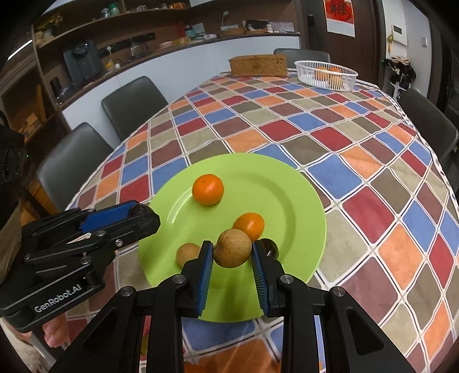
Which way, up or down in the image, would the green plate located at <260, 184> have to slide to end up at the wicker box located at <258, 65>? up
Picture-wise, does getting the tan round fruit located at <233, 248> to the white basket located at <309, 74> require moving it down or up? up
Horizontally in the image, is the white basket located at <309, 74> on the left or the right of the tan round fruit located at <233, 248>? right
